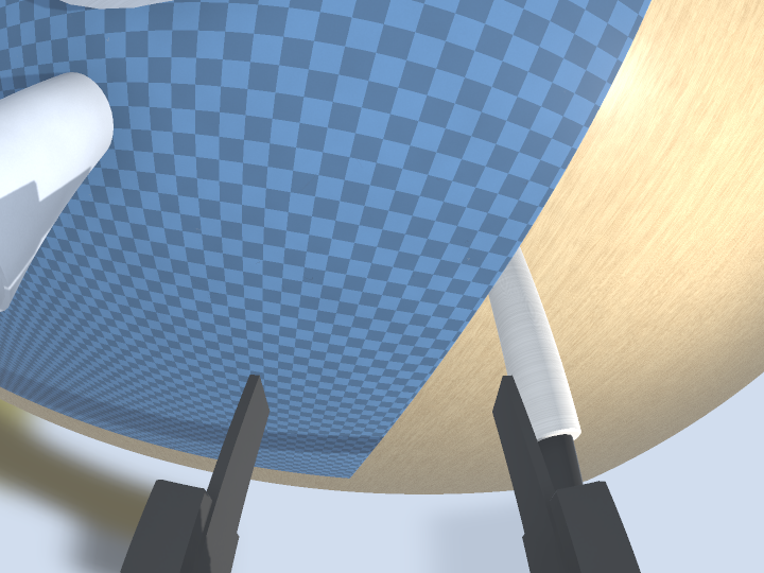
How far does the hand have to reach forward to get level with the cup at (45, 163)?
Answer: Estimated 2.9 centimetres.
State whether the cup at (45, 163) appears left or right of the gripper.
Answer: Confirmed: left.
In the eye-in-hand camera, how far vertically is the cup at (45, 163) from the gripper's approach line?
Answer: About 7.9 centimetres up.
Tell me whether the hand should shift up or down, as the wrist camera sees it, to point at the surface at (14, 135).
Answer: Up, in its own frame.
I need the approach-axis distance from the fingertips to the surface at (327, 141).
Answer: Something like 9.9 centimetres.
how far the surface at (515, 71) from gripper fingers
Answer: 14.6 centimetres in a straight line.
